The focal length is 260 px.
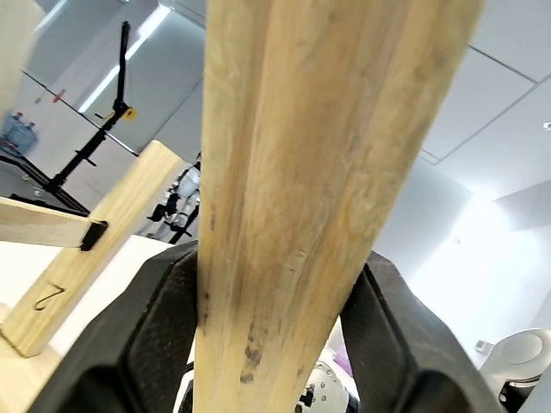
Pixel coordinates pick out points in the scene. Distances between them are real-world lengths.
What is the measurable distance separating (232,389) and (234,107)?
0.089 m

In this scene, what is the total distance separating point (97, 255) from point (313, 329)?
0.227 meters

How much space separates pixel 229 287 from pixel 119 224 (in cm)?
21.2

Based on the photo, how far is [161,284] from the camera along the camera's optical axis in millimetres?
64

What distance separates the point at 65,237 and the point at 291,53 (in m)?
0.226

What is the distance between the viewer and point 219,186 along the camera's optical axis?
6.1 cm

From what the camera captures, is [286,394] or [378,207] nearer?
[378,207]

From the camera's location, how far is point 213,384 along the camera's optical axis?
0.093m

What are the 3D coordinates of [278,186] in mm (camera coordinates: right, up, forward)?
(1, 9, 58)

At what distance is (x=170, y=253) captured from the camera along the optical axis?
7.7 cm

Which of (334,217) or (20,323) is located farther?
(20,323)

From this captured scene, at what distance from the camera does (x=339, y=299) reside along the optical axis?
0.237 feet

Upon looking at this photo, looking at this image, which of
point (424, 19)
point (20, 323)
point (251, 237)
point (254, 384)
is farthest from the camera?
point (20, 323)

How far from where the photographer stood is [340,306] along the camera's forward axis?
0.074m

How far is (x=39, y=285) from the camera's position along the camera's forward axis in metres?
0.219

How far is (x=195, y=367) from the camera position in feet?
0.305

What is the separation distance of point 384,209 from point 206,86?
4.8 centimetres

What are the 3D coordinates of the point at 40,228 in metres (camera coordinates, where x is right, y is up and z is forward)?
(-0.157, -0.002, 0.175)

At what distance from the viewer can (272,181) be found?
0.058m

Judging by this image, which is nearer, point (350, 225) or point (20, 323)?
point (350, 225)

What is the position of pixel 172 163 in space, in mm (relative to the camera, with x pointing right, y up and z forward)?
(-102, 61, 259)

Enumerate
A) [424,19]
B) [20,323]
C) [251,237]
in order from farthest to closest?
[20,323], [251,237], [424,19]

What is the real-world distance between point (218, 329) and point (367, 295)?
0.148 ft
